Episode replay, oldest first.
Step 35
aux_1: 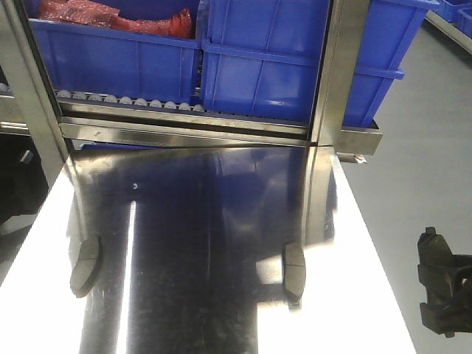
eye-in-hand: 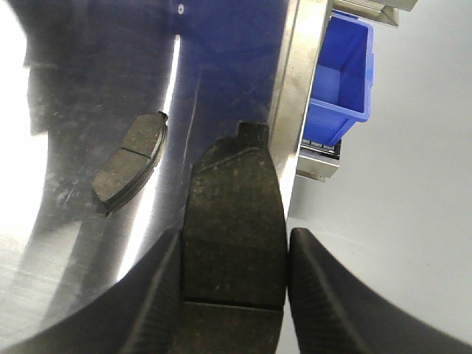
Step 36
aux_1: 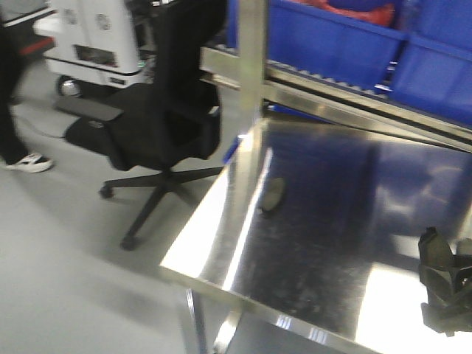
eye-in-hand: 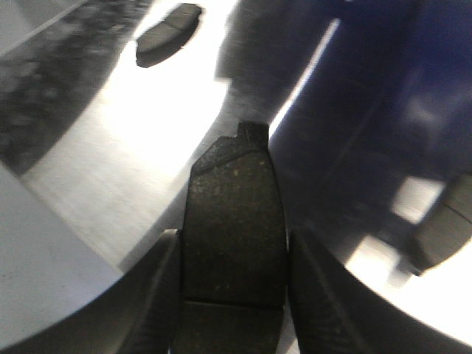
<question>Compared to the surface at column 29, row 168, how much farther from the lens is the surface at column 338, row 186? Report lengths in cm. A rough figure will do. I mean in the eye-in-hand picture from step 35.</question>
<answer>89 cm, approximately.</answer>
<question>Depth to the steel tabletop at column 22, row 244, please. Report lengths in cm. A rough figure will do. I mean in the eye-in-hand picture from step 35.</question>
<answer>29 cm.</answer>
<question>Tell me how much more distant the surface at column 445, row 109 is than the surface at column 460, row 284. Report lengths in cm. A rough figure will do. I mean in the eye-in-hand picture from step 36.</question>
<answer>That's about 9 cm.</answer>
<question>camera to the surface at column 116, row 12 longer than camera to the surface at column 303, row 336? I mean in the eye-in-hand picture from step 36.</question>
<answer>Yes.</answer>
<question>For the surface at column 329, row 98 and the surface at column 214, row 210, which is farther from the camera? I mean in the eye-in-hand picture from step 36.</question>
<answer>The surface at column 329, row 98, I'd say.</answer>
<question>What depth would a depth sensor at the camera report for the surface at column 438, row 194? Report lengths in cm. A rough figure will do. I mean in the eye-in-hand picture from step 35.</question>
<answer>Close to 125 cm.</answer>
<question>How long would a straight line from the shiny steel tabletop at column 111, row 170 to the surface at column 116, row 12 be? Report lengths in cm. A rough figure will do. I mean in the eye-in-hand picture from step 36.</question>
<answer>It's about 22 cm.</answer>
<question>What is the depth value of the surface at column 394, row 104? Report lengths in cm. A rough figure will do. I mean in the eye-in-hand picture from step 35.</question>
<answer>Estimated at 144 cm.</answer>
